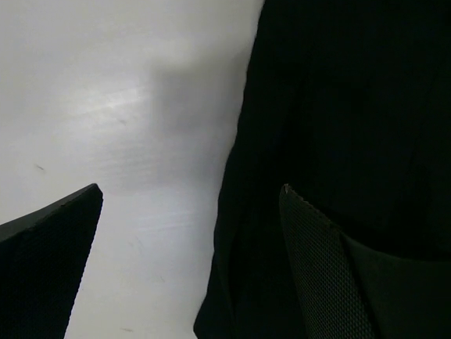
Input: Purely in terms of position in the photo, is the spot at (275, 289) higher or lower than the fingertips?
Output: lower
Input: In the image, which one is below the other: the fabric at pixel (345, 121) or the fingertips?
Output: the fingertips
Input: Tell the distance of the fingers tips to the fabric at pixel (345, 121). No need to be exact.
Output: ~14 centimetres
